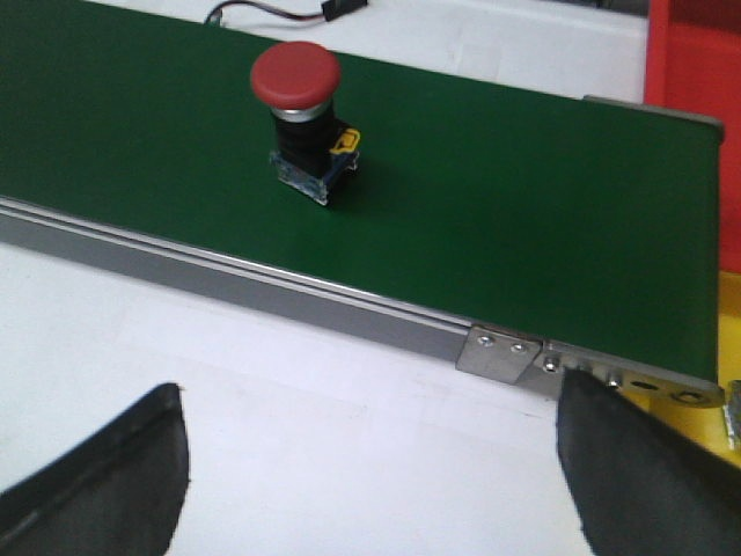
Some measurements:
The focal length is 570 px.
How far off is the red plastic tray at (x=692, y=64) from the fingertips in each gripper direction in inches? A rough figure will do. Right 9 inches; up 2 inches; forward 14 inches
How far off is the red button at (x=294, y=75) from the fingertips in each gripper direction in inches? A rough figure will do. Left 1 inch; up 2 inches; forward 6 inches
